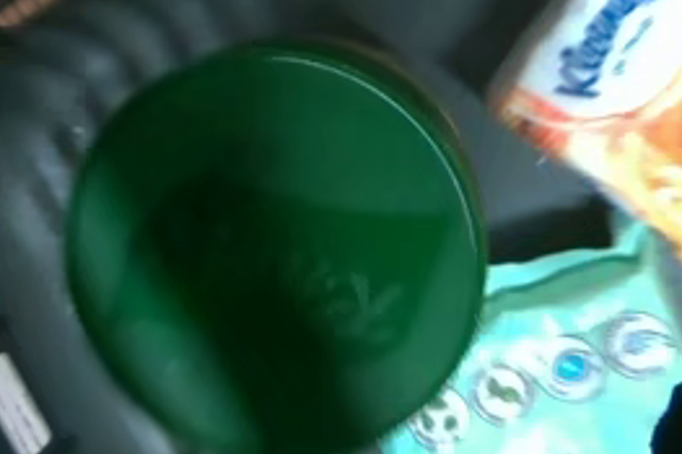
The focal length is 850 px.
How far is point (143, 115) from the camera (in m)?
0.127
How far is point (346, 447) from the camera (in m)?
0.128
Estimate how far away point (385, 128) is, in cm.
12.2
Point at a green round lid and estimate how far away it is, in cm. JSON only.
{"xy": [278, 255], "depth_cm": 12.7}
